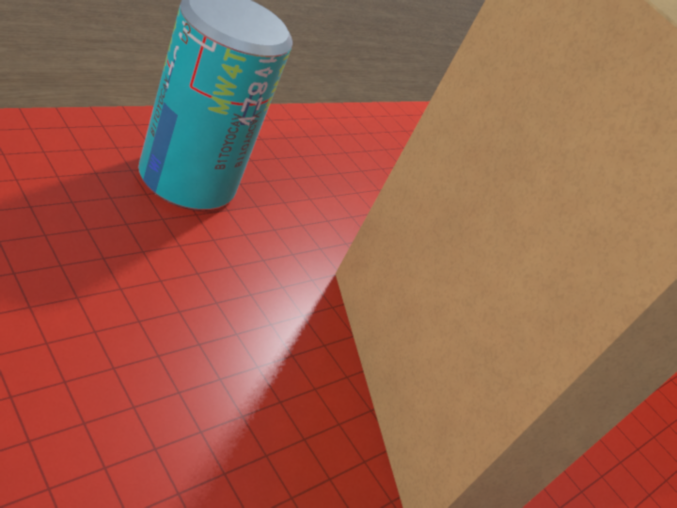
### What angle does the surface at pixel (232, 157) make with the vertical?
approx. 0°

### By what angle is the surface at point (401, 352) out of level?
approx. 90°

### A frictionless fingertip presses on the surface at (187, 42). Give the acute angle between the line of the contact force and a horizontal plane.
approx. 0°

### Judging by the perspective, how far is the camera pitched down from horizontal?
approx. 37°

